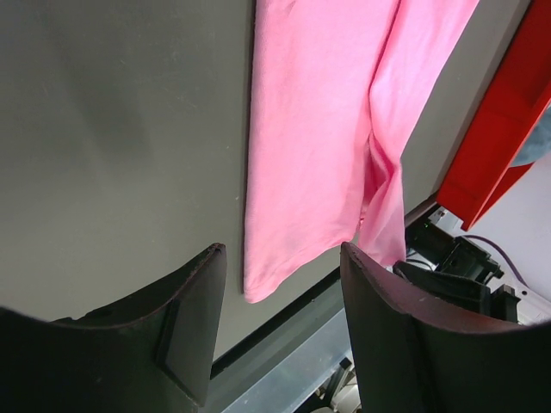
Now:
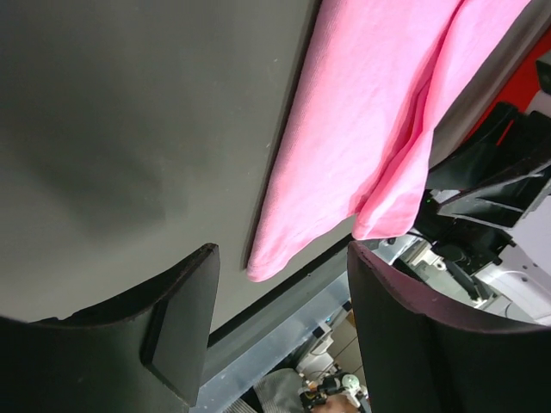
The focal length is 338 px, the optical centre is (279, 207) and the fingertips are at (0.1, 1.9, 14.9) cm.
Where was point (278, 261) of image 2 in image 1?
[267, 284]
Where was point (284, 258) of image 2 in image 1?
[273, 282]
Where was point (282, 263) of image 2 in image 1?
[273, 287]
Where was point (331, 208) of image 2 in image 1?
[310, 240]
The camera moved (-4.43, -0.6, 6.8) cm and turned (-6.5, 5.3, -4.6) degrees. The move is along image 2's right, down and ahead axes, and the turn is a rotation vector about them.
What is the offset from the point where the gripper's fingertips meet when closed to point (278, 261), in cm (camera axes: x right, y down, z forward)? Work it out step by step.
Match in image 1: (267, 284)
Lens distortion: small
With the camera's turn undone = (267, 284) rotated by (6.5, -5.3, 4.6) degrees = (231, 243)
Shift in x = 231 - 278 = -47 px
Pixels from centre = 231 - 279 = -48 px
Depth = (focal length * move right - pixels from centre * move ahead) / shift = (338 * (-4.43) - (-48) * 6.8) / (-47) = (-1497.34 - (-326.4)) / (-47) = -1170.94 / (-47) = 24.9 cm
Right of the camera = (x - centre x) * depth / focal length = (278 - 279) * 24.9 / 338 = -0.1 cm
Down from the camera = (y - centre y) * depth / focal length = (261 - 207) * 24.9 / 338 = 4.0 cm
From the fingertips = (right, down, depth) - fingertips = (-0.1, 4.0, 24.9) - (0.1, 1.9, 14.9) = (-0.2, 2.1, 10.0) cm
Is that point where the fingertips would close? no
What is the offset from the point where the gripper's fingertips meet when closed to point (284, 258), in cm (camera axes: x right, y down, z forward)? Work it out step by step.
Match in image 1: (273, 282)
Lens distortion: small
With the camera's turn undone = (273, 282) rotated by (6.5, -5.3, 4.6) degrees = (238, 241)
Shift in x = 238 - 284 = -46 px
Pixels from centre = 238 - 279 = -41 px
Depth = (focal length * move right - pixels from centre * move ahead) / shift = (338 * (-4.43) - (-41) * 6.8) / (-46) = (-1497.34 - (-278.8)) / (-46) = -1218.54 / (-46) = 26.5 cm
Right of the camera = (x - centre x) * depth / focal length = (284 - 279) * 26.5 / 338 = 0.4 cm
Down from the camera = (y - centre y) * depth / focal length = (258 - 207) * 26.5 / 338 = 4.0 cm
From the fingertips = (right, down, depth) - fingertips = (0.4, 4.0, 26.5) - (0.1, 1.9, 14.9) = (0.3, 2.1, 11.6) cm
Is that point where the fingertips would close? no
